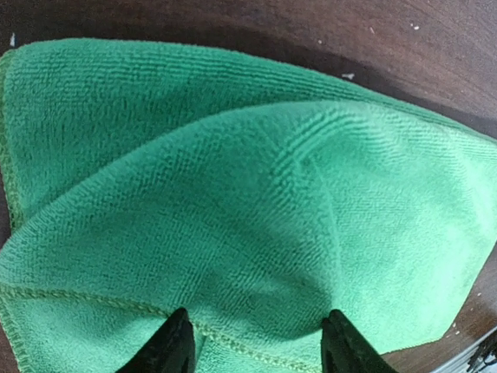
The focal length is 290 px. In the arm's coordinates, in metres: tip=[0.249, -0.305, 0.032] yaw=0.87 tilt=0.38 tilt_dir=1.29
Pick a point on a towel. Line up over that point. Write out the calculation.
Towel: at (258, 194)
Spot straight below the gripper: (257, 324)
Error right in the image ≈ -0.001 m
Error up in the image ≈ 0.049 m
Image right, in the arm's axes = (cos(yaw), sin(yaw)) = (cos(0.87), sin(0.87)) = (0.645, 0.764)
Image up, in the arm's axes = (-sin(yaw), cos(yaw)) = (-0.764, 0.645)
Move = error right * image right + error up * image up = -0.001 * (0.645, 0.764) + 0.049 * (-0.764, 0.645) = (-0.038, 0.031) m
Goal = tip + move = (0.249, -0.305) + (-0.038, 0.031) = (0.211, -0.274) m
Distance to move = sqrt((-0.038)^2 + 0.031^2) = 0.049 m
Lined up before the move (within 0.02 m)? 0.049 >= 0.02, so no
